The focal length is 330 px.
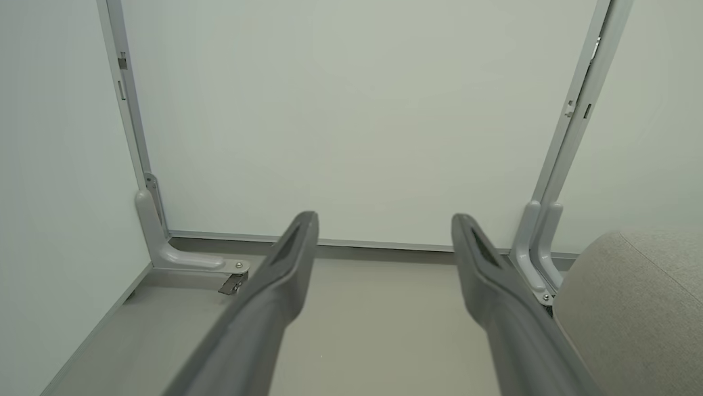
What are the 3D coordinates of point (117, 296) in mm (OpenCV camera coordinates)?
(-451, 191, 649)

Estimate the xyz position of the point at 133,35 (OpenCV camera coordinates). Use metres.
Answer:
(-0.432, -0.323, 0.674)

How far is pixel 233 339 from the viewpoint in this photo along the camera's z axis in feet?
0.217

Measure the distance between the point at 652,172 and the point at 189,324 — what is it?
3.928 ft

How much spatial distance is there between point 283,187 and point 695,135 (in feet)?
3.462

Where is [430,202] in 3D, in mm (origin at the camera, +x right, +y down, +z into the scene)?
(206, 10, 847)

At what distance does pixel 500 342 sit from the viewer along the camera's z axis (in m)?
0.069

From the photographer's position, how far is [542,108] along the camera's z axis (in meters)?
0.739

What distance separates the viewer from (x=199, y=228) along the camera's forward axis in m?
0.881

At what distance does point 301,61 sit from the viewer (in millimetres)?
698

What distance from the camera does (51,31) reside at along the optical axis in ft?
1.522

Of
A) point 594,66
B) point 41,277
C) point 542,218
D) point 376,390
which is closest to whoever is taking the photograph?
point 41,277

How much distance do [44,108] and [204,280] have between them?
1.542 ft

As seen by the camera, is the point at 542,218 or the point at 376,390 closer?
the point at 376,390

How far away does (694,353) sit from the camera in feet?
1.172

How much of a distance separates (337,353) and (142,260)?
0.464m

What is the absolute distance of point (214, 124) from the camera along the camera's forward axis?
2.489 ft

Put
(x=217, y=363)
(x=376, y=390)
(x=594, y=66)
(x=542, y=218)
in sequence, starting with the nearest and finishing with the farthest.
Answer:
(x=217, y=363), (x=376, y=390), (x=594, y=66), (x=542, y=218)

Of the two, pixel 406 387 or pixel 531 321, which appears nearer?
pixel 531 321

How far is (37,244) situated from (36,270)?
1.46 inches

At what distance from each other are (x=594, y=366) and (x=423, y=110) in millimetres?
589

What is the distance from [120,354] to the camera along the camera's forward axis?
654mm

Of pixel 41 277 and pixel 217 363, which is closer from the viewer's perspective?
pixel 217 363
